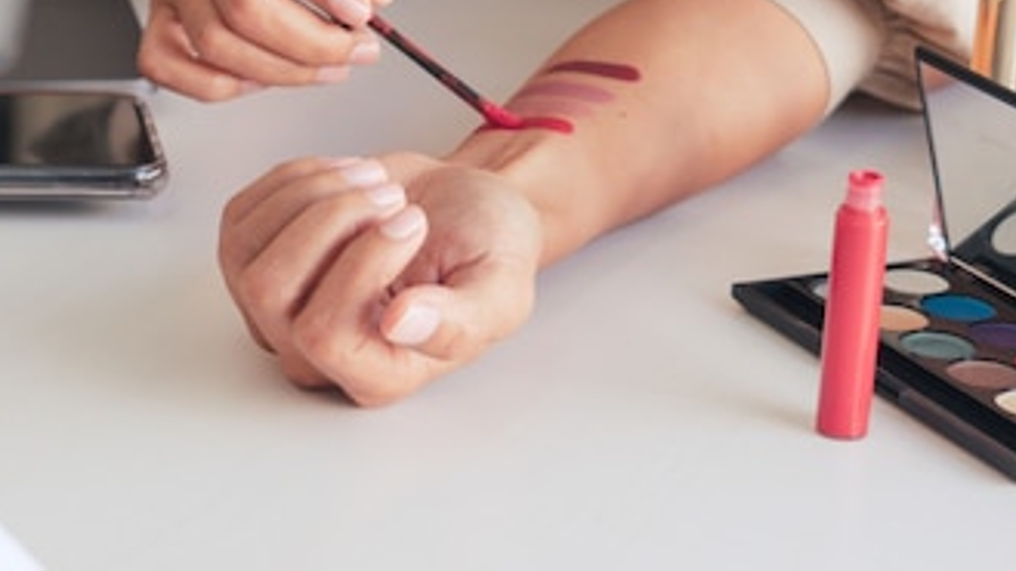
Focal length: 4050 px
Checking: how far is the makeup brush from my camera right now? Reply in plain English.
Estimated at 113.3 cm.
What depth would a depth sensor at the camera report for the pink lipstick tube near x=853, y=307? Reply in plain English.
98.5 cm from the camera.
